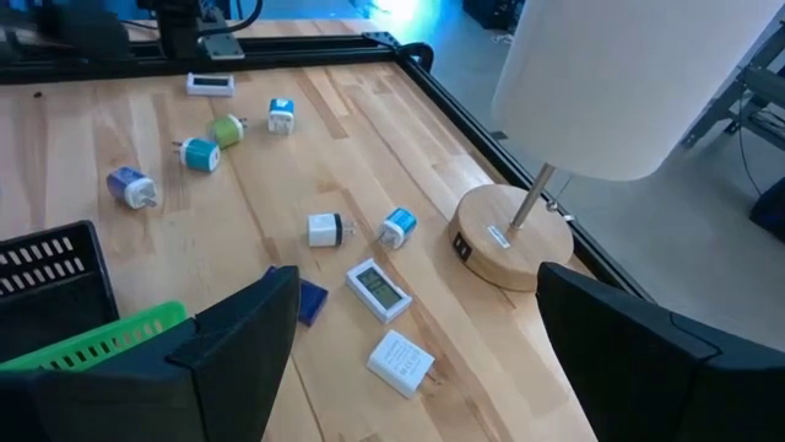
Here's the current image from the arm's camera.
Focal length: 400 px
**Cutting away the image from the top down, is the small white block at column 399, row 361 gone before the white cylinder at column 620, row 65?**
No

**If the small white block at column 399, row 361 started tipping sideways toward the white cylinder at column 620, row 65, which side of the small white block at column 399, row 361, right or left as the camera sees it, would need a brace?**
Right

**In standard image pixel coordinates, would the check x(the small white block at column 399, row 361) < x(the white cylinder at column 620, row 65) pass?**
Yes

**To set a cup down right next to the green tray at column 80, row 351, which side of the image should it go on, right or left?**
Left

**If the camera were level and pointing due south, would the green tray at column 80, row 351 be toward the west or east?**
East

